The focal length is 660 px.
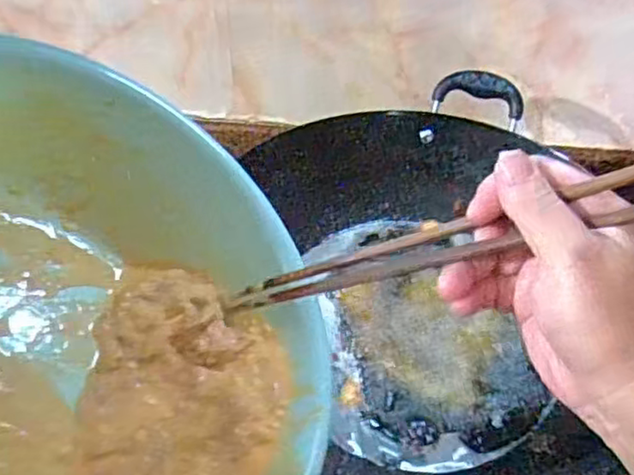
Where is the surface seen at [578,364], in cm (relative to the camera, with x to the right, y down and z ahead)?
(10.7, 5.2, 27.3)

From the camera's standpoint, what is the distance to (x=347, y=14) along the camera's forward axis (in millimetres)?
745

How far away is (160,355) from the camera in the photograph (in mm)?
407

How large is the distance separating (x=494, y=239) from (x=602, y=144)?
24.89 inches

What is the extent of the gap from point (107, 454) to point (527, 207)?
25.9 centimetres

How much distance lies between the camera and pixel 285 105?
0.84 m

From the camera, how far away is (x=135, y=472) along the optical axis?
1.186ft

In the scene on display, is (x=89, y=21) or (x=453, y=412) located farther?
(x=89, y=21)

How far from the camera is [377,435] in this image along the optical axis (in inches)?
21.30

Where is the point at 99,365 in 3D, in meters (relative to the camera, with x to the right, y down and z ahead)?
(-0.131, 0.077, 0.394)

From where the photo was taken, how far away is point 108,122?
0.41 meters

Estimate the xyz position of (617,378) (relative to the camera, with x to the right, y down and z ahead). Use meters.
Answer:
(0.119, 0.056, 0.264)

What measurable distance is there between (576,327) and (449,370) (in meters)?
0.33

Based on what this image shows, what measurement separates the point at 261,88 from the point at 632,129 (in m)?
0.47

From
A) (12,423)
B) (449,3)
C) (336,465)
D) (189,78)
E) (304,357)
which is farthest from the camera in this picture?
(189,78)

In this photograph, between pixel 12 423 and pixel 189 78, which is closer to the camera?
pixel 12 423

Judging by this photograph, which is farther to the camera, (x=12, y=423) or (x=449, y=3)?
(x=449, y=3)

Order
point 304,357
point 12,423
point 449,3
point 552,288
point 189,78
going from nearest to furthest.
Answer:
point 552,288
point 12,423
point 304,357
point 449,3
point 189,78

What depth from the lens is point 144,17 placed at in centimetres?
76.1

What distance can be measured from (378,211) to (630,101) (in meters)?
0.43

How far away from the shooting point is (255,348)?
1.370 ft

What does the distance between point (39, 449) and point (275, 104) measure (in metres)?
0.58

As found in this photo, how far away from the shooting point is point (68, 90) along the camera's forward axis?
0.39m
